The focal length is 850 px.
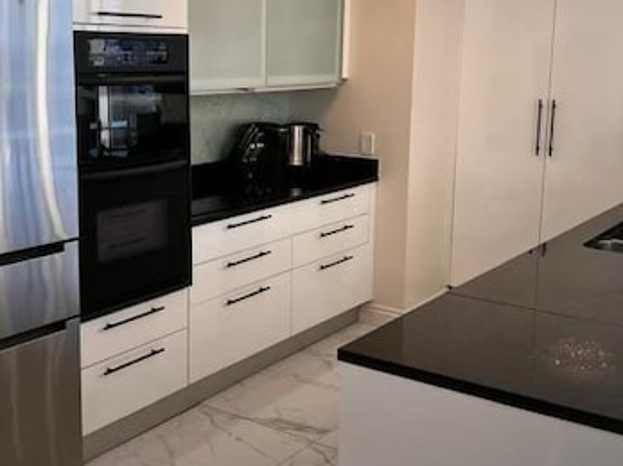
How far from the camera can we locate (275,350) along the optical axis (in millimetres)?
4294

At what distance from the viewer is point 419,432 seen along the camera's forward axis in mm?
1799

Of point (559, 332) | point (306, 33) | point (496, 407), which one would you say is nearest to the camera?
point (496, 407)

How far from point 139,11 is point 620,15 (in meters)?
2.58

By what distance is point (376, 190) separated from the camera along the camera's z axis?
4.74 m

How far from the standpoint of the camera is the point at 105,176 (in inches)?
120

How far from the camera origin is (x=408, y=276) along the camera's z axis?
4798 millimetres

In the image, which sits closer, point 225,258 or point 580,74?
point 225,258

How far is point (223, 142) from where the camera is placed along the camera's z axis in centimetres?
448

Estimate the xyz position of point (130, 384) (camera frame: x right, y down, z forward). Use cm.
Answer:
(-70, 58, 333)

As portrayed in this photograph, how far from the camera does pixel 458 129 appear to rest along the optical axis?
5000 millimetres

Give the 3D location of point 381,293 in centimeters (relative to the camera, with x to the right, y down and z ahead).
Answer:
(40, 34, 489)

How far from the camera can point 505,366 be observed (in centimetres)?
180

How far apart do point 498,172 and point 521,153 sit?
18cm

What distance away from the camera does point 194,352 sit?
3.65 metres

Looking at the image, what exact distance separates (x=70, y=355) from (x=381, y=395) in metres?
1.44

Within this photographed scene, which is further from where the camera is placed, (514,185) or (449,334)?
(514,185)

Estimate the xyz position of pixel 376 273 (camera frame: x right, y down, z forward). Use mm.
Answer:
(366, 226, 4880)

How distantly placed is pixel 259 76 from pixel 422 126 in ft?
3.42

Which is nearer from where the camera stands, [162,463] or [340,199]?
[162,463]

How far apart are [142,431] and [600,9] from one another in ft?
10.1

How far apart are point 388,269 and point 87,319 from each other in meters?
2.16

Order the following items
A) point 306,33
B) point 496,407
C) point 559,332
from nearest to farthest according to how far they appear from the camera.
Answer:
point 496,407 → point 559,332 → point 306,33
